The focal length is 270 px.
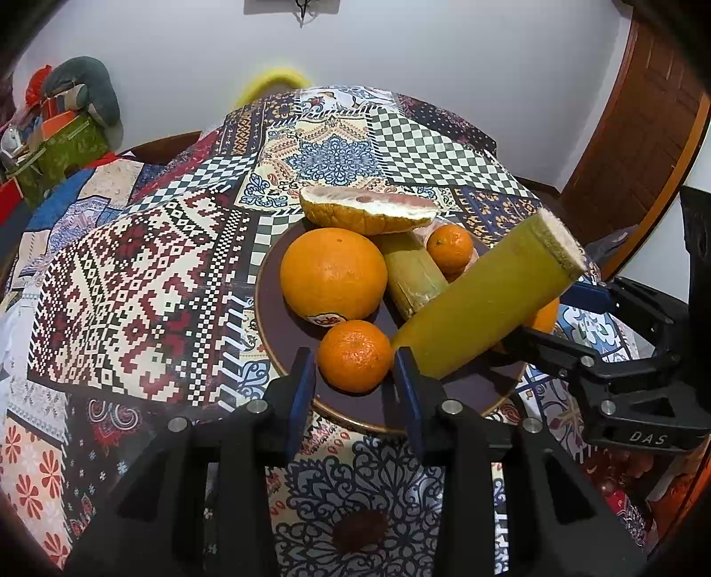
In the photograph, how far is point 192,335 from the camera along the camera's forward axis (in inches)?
5.57

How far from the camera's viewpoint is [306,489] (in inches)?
4.18

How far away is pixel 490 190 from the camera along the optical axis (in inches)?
13.04

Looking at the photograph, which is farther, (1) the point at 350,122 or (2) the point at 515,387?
(1) the point at 350,122

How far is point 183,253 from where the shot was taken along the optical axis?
0.171 metres

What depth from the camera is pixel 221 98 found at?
95.8 cm

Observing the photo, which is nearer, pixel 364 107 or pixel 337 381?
pixel 337 381

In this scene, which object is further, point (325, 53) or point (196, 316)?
point (325, 53)

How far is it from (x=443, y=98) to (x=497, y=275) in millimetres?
1510

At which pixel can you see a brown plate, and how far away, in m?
[285,329], 0.152 m

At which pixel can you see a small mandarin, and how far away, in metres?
(354, 356), 0.127 metres

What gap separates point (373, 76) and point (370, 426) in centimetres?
141.2

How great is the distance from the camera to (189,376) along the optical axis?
0.127 m

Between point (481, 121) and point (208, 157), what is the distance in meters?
1.552

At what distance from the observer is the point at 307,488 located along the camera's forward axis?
10.7 cm

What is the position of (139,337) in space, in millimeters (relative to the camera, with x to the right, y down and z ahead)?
(-137, 32, 130)

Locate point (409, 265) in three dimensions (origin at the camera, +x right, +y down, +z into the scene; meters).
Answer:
(0.033, -0.013, 0.166)

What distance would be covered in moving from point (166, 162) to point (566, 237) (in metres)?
0.893

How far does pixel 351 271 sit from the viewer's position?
143 mm

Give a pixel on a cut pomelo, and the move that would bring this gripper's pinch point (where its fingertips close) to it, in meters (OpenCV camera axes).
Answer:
[367, 215], offset (0.007, -0.077, 0.031)
